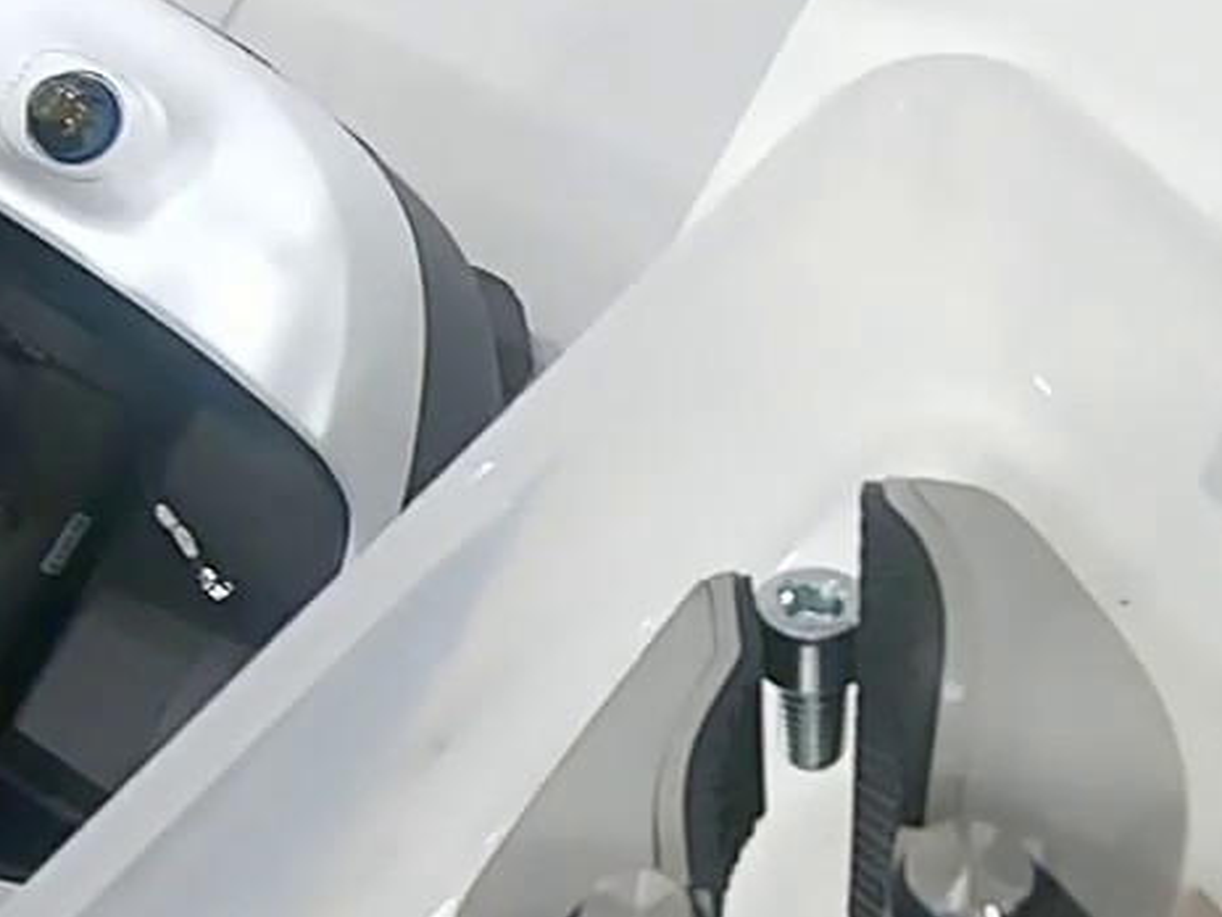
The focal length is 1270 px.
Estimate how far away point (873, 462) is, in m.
0.239
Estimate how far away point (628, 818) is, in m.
0.095
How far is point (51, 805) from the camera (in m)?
0.683
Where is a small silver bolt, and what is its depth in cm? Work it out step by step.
Pixel: (812, 691)
Edge pixels: (805, 562), (805, 770)
Apparent span = 770 - 562 = 208 px
True span ≈ 2.0 cm
Distance = focal length * true span / apparent span = 1270 * 2.0 / 208 = 12.2 cm
